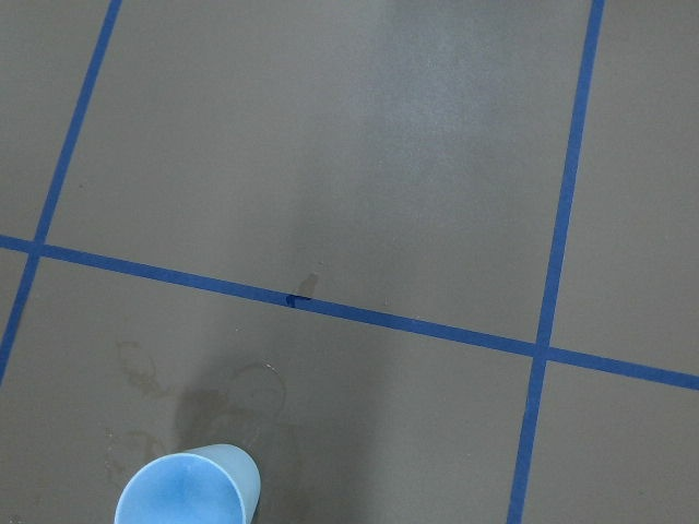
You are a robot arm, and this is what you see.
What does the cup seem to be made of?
The cup seems to be made of smooth plastic.

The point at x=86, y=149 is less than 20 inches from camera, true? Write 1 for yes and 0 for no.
1

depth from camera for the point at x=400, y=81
15.8 inches

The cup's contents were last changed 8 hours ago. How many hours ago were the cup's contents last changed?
The cup's contents were last changed 8 hours ago.

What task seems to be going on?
The camera seems to be looking down at a cup on a flat surface, perhaps to pick it up.

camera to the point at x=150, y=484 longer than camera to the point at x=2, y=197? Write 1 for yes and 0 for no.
0

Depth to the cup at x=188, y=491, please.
14.1 inches

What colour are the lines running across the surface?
Dark blue

